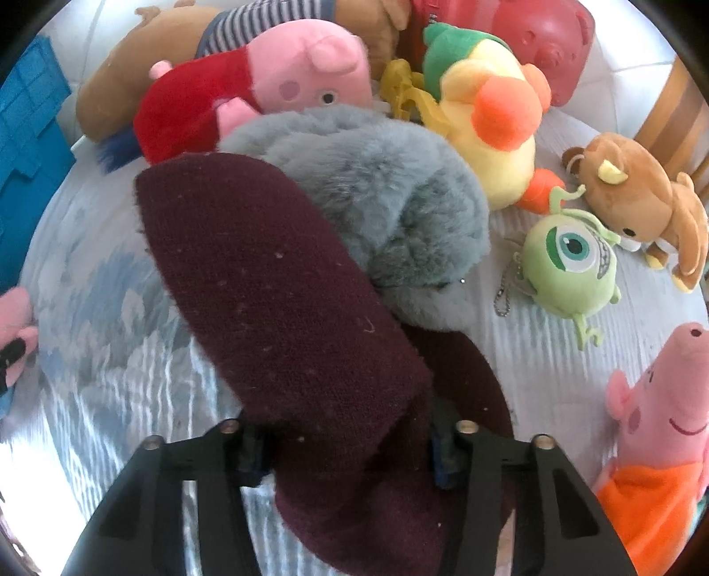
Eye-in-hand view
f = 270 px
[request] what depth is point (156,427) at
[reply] 12.7 cm
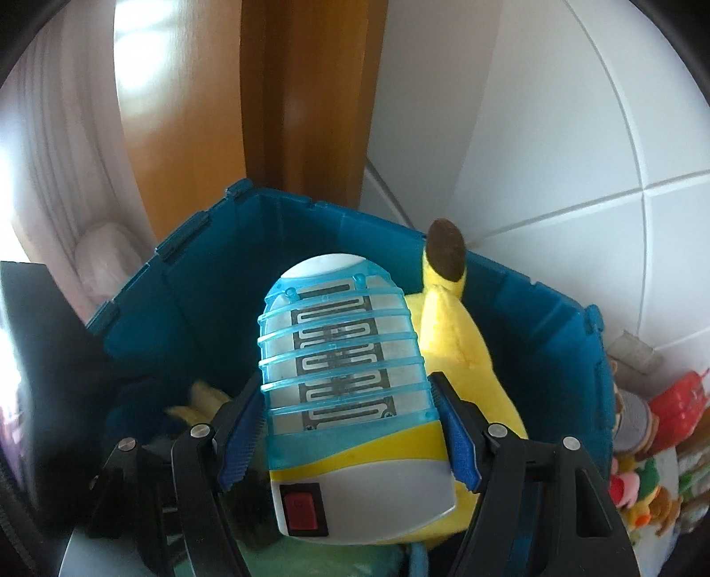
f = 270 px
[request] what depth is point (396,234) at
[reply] 23.6 cm
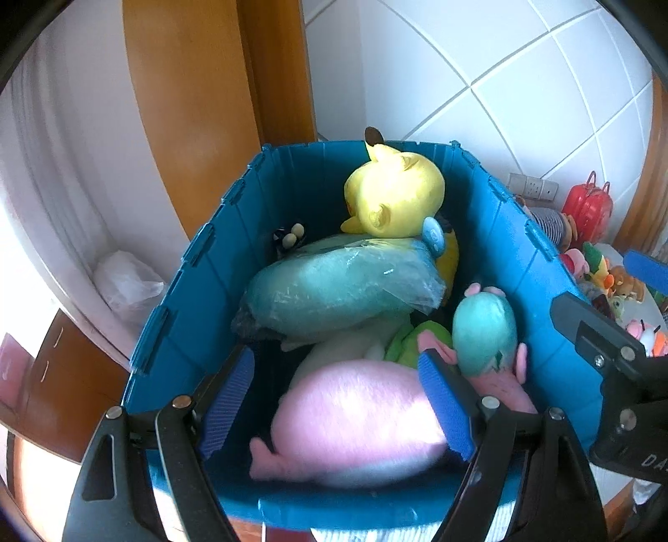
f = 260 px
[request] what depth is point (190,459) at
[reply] 4.9 cm
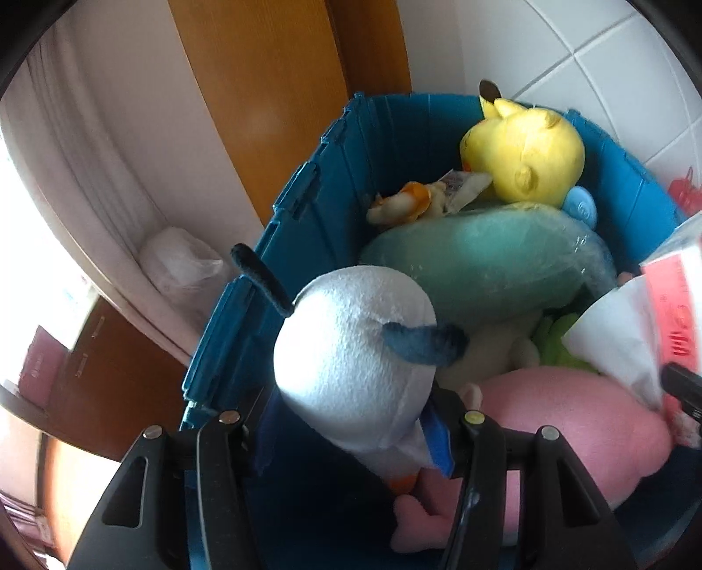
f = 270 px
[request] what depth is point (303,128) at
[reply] 44.9 cm
